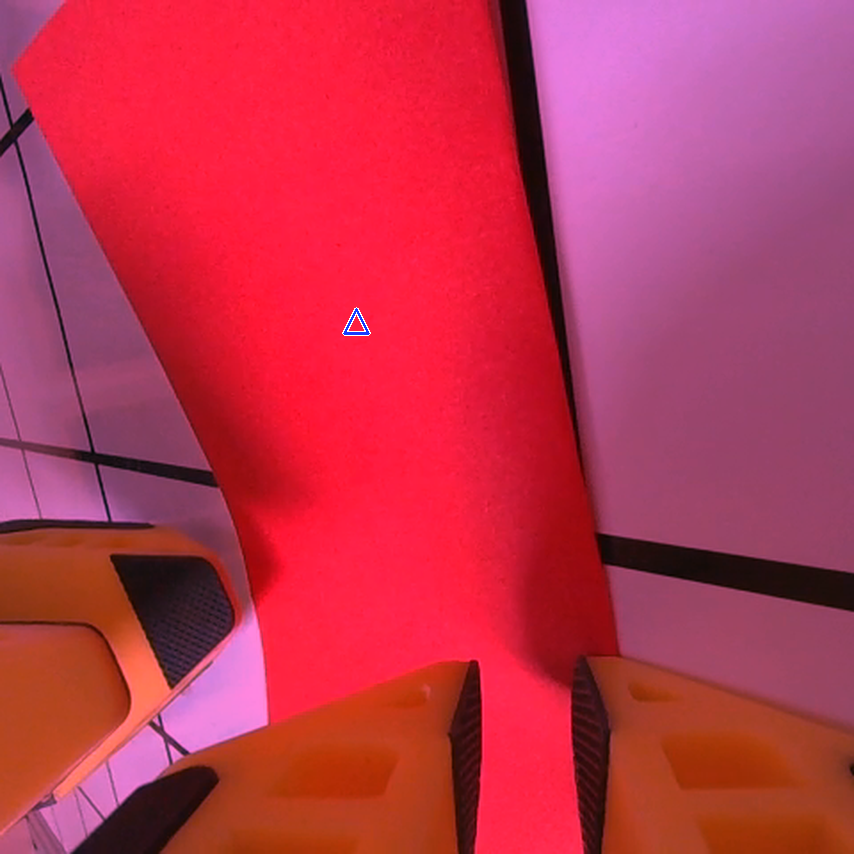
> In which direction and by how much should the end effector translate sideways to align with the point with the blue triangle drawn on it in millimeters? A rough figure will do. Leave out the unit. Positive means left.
27
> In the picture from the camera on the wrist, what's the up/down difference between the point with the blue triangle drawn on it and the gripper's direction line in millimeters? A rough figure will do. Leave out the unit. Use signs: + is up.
39
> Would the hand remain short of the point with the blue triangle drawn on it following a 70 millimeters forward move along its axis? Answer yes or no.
No.
